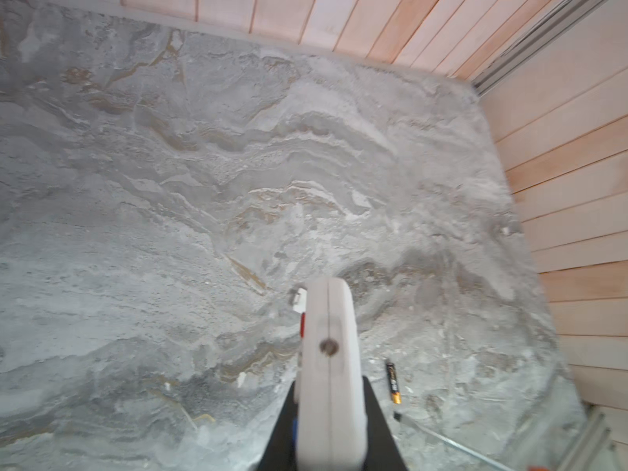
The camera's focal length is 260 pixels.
estimated depth of the point at (397,248): 38cm.
the point at (278,266) z distance from camera: 30cm.
measured depth of the point at (73,434): 21cm.
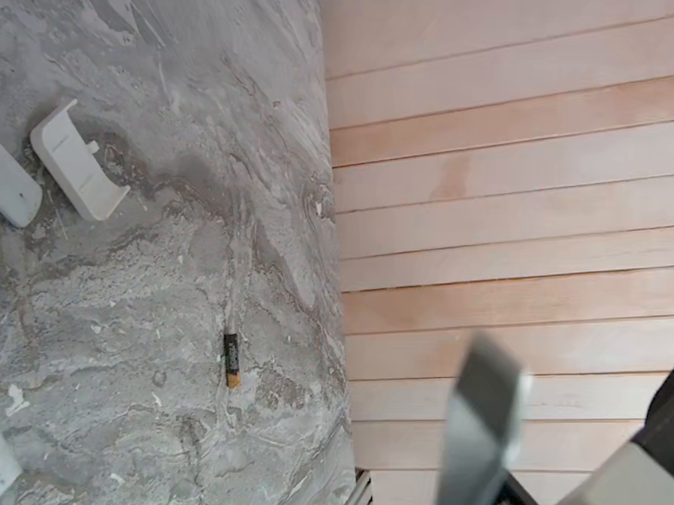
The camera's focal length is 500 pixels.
estimated depth of the point at (630,350): 69cm.
the point at (158,1) z distance from camera: 40cm.
measured depth of the point at (642,317): 69cm.
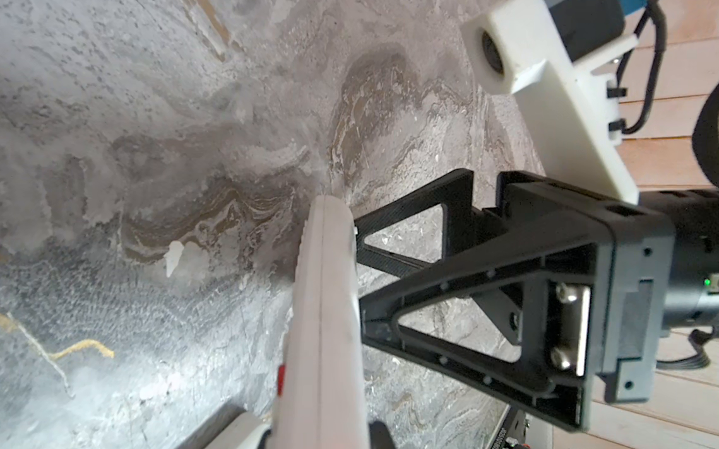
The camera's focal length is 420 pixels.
estimated depth of the point at (690,399): 72cm.
the point at (380,173) z distance from camera: 28cm.
measured depth of the point at (205,126): 16cm.
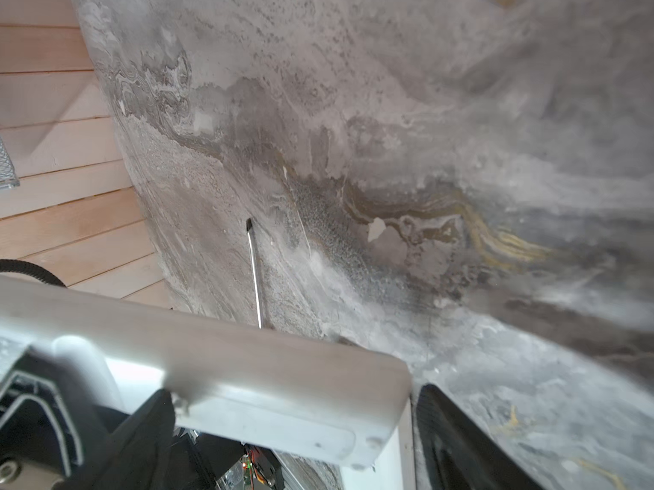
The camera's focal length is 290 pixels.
estimated depth of the point at (41,468): 11cm.
the point at (218,449) z distance from camera: 39cm.
measured depth of the point at (547,484): 12cm.
